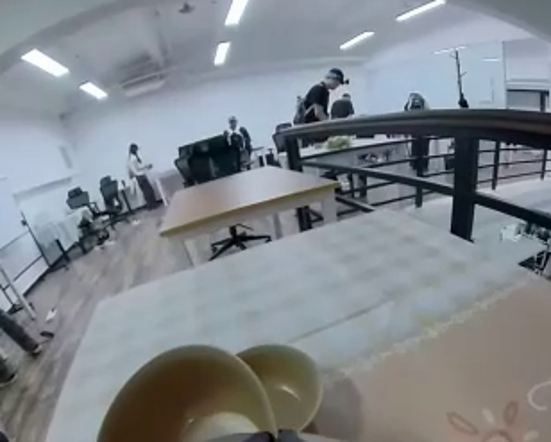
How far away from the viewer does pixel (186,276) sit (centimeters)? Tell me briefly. Pixel (186,276) lies at roughly 60 centimetres from the camera.
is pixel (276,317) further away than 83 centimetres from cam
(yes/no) No.
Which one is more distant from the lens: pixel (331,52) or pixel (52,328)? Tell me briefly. When pixel (331,52) and pixel (52,328) are compared by camera distance, the farther is pixel (331,52).
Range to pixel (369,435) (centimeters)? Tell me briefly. Pixel (369,435) is at a depth of 19 centimetres.
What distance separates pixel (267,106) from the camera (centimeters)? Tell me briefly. Pixel (267,106) appears at a camera distance of 585 centimetres.
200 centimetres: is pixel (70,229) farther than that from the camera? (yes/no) Yes.
